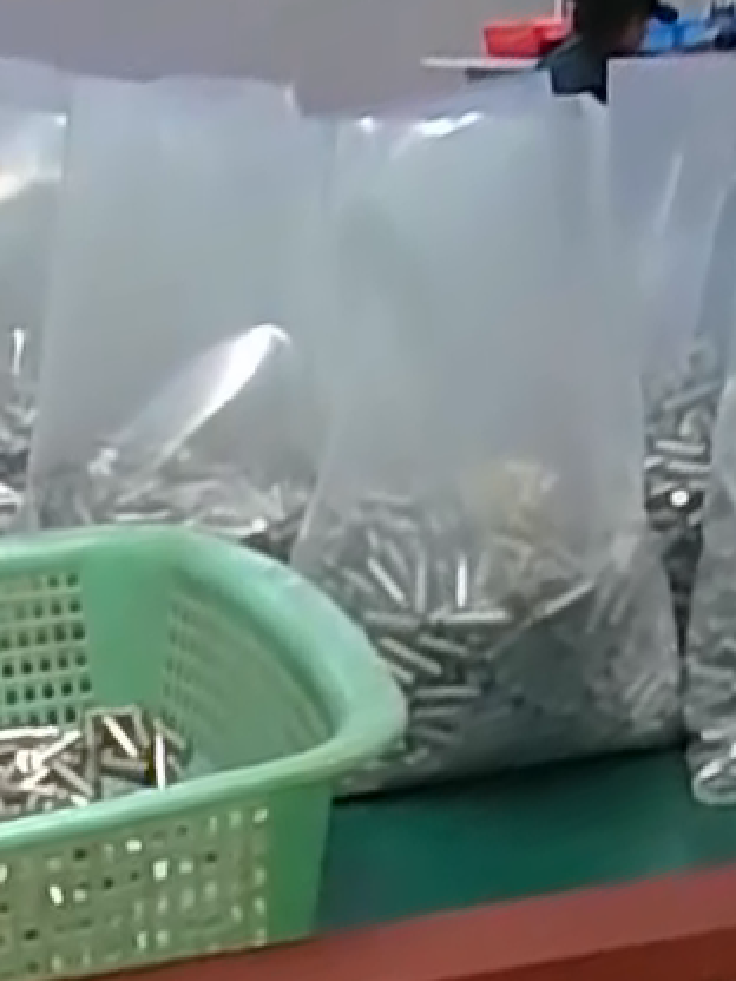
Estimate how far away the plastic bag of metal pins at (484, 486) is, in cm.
56.0
